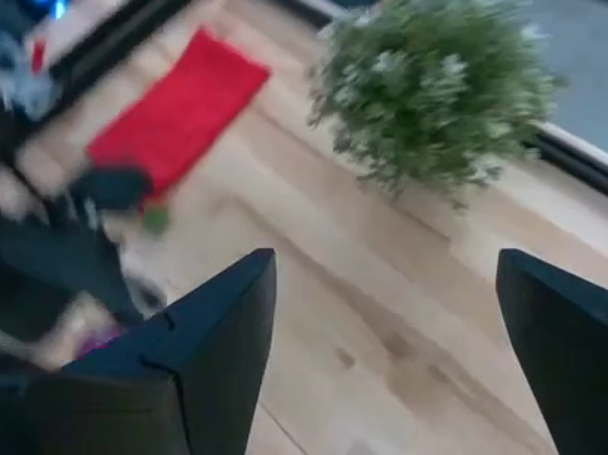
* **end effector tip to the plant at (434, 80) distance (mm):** 246
